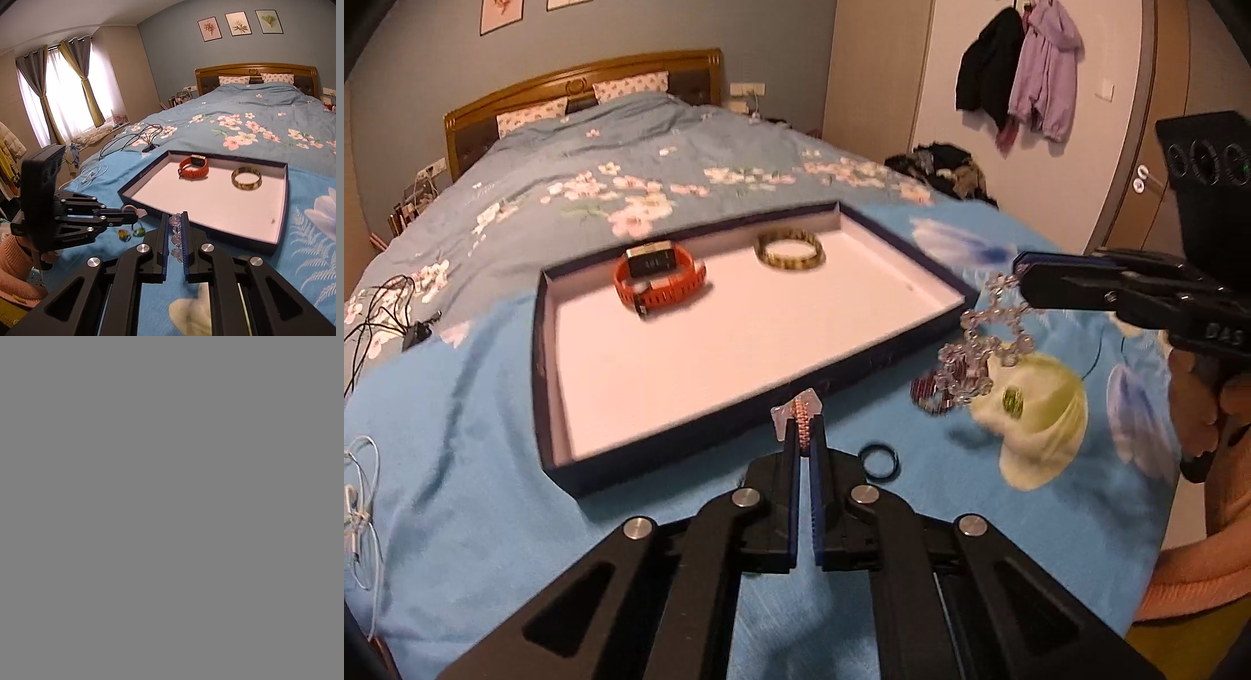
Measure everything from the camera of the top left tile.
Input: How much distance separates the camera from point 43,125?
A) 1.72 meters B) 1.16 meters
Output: A
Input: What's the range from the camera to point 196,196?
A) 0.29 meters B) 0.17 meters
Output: A
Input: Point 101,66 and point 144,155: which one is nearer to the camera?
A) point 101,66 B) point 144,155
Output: B
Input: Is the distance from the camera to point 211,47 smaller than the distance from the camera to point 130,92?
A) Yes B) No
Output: A
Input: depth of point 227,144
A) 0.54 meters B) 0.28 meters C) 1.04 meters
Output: A
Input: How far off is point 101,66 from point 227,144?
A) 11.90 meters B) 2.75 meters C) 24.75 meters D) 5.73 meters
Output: B
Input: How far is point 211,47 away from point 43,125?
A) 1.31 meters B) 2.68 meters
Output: B
